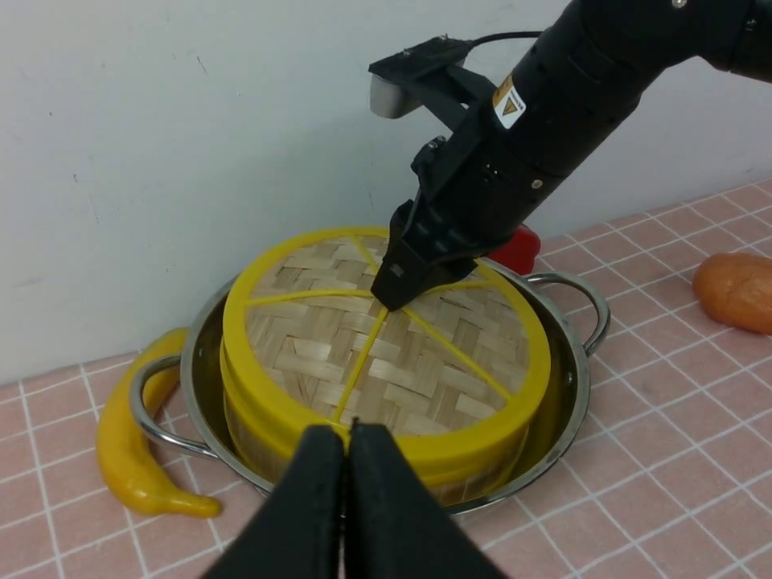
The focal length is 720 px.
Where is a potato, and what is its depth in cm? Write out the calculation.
Location: (757, 290)
Edges: (746, 330), (766, 257)
Apparent size = sqrt((766 - 746)**2 + (330 - 257)**2) = 76 px
True size ~ 6.3 cm
Distance from the camera = focal length * true size / apparent size = 720 * 6.3 / 76 = 59.7 cm
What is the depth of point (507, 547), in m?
0.46
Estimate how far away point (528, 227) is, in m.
0.66
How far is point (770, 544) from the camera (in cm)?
46.8
